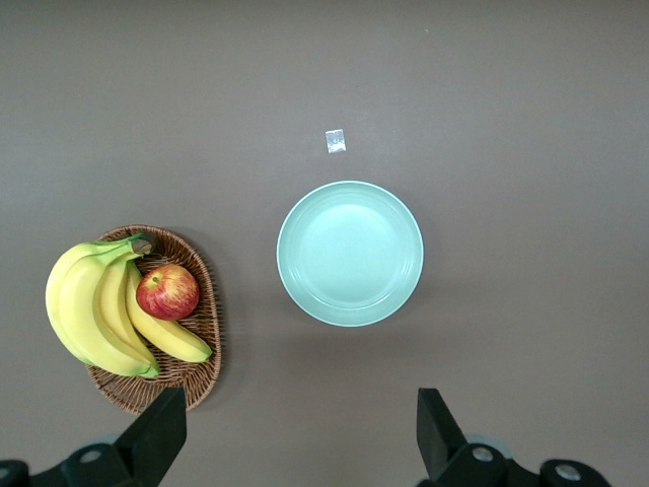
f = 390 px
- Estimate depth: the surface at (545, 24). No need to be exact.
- 50 centimetres.
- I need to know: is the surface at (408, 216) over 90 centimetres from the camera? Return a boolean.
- False
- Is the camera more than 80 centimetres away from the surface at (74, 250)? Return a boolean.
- False
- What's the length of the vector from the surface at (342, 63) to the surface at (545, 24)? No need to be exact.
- 27 centimetres.
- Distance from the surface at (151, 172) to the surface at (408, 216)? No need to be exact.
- 37 centimetres.
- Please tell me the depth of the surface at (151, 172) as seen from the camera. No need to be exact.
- 56 centimetres.
